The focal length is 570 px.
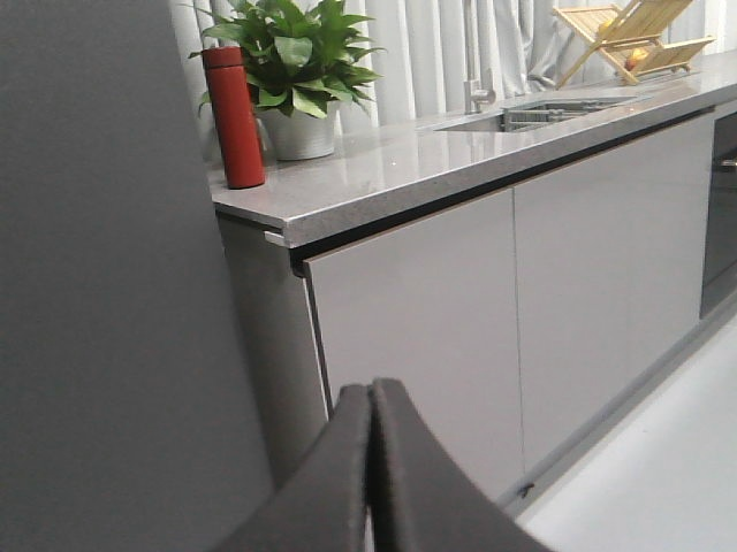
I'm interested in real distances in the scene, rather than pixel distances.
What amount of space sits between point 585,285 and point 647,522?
52.4 cm

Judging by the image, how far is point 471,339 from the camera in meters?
1.079

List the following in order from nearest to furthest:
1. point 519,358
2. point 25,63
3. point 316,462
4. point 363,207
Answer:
point 316,462 → point 25,63 → point 363,207 → point 519,358

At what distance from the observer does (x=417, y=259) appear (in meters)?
0.959

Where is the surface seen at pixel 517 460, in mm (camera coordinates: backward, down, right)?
(-1252, 435, 335)

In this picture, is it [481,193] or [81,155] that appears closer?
[81,155]

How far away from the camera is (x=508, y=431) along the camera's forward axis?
120.8 cm

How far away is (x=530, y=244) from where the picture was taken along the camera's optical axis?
1156mm

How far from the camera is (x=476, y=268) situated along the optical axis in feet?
3.484

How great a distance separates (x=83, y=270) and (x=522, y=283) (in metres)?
0.819

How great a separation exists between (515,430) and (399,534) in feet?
4.094

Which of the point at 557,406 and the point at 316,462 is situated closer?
the point at 316,462

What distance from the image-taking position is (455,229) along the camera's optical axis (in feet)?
3.298

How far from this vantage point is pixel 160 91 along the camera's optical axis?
2.177 ft

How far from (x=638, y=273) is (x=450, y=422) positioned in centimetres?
80.9

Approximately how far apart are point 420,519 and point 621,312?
1592 millimetres

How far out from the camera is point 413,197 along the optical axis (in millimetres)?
917

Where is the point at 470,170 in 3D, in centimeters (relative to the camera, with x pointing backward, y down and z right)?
(-98.9, -16.0, 18.4)

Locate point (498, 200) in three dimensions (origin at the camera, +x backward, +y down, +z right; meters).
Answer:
(-1.072, -0.117, 0.252)

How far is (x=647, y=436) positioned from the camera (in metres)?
1.480

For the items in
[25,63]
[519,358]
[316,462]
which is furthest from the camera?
[519,358]

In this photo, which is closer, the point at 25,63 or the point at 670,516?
the point at 25,63

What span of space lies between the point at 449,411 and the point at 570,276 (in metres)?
0.459
